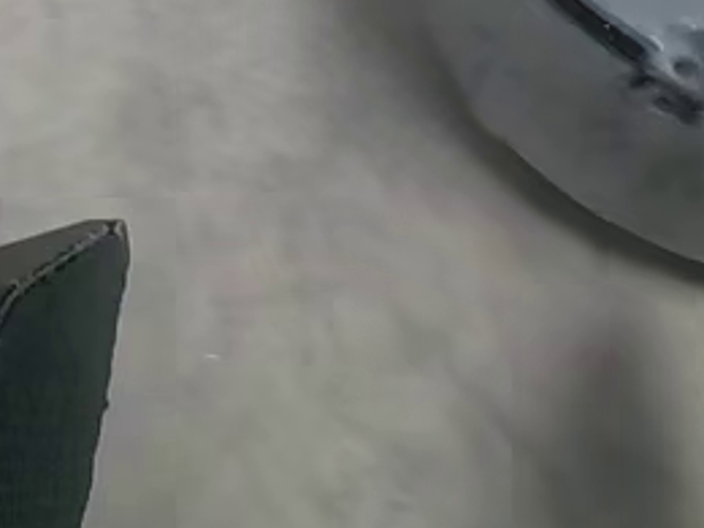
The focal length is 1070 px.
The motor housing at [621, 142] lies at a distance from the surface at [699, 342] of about 23 mm.
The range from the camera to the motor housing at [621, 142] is 100 mm.
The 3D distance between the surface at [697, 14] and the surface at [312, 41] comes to 45 mm.
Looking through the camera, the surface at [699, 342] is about 108 mm away.
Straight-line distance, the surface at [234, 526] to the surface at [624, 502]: 35 mm.
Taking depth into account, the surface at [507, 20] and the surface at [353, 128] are 23 mm apart.
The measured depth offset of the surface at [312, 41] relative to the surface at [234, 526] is 26 mm.
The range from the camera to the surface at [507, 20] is 102 mm.
